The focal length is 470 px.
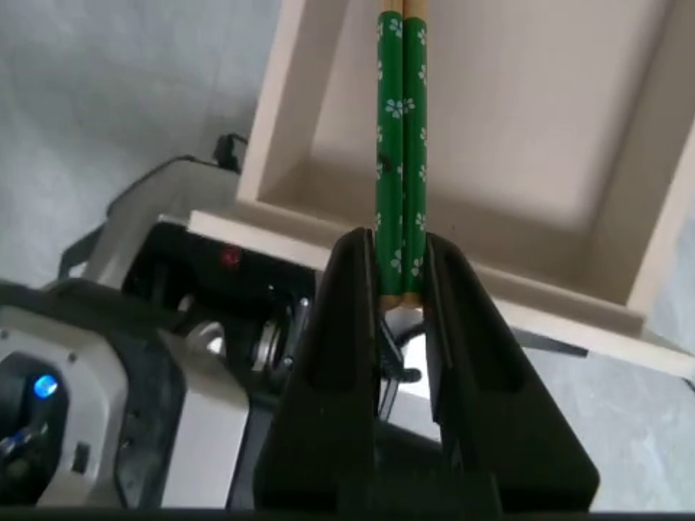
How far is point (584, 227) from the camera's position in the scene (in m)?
0.505

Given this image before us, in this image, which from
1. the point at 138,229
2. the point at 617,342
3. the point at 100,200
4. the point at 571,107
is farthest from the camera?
the point at 100,200

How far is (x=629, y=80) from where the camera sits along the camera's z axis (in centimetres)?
48.2

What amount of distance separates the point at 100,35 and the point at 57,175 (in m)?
0.316

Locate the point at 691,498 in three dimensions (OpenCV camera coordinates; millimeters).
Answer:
(682, 473, 913)

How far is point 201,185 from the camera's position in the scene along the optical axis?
2.397ft

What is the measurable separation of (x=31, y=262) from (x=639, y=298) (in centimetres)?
123.2

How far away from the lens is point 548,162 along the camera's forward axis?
1.673 feet

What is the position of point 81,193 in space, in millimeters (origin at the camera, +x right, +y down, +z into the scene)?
(-582, -148, 1052)

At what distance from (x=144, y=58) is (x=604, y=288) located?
36.90 inches

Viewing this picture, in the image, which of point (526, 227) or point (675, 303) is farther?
point (675, 303)

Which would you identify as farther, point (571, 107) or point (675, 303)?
point (675, 303)

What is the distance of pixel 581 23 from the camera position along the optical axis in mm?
489

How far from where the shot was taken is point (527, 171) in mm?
515

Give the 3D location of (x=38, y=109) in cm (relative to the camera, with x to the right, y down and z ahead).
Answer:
(-65.9, -32.3, 102.3)

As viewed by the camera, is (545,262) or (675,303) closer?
(545,262)

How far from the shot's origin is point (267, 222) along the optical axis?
0.396 m

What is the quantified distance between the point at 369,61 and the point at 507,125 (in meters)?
0.166

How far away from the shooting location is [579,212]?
50.7 centimetres

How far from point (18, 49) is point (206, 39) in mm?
423

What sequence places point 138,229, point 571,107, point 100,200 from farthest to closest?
point 100,200 > point 138,229 > point 571,107

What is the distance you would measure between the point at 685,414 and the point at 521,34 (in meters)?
0.812

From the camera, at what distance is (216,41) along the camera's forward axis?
0.923m
